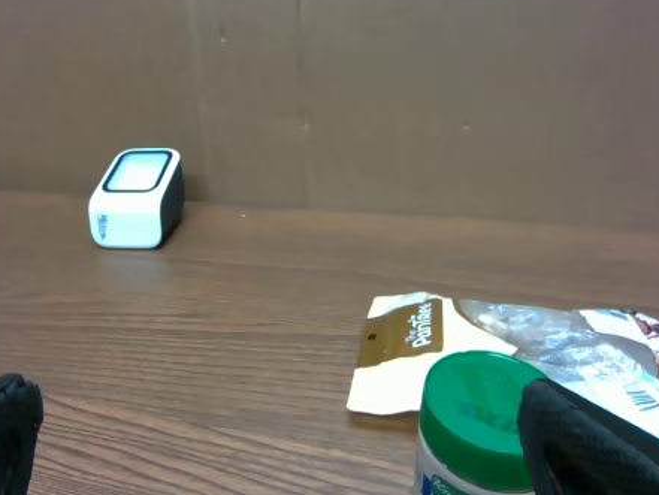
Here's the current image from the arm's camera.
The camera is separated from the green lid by 23.6 centimetres.
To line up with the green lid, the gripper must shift right.
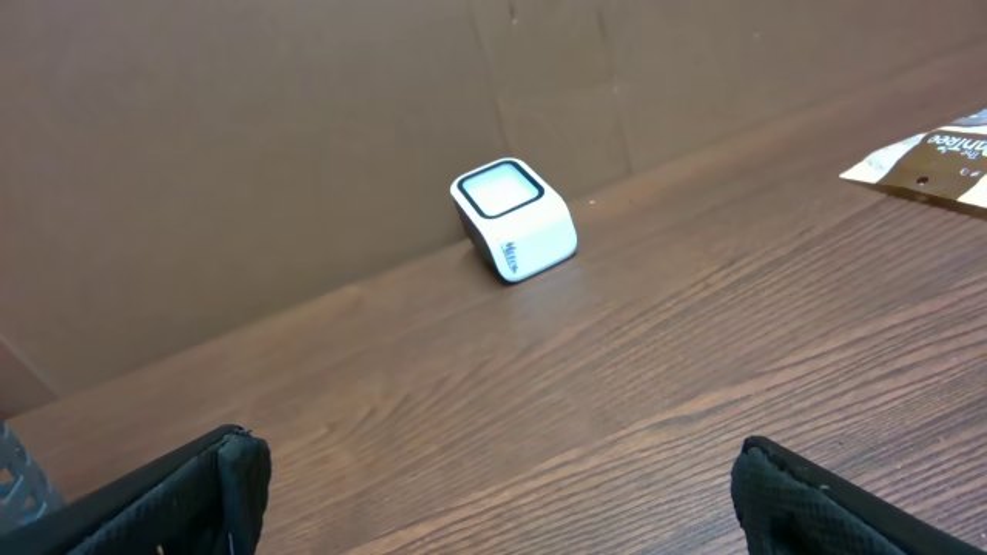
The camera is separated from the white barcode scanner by 48.5 centimetres.
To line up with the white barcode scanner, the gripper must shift right.
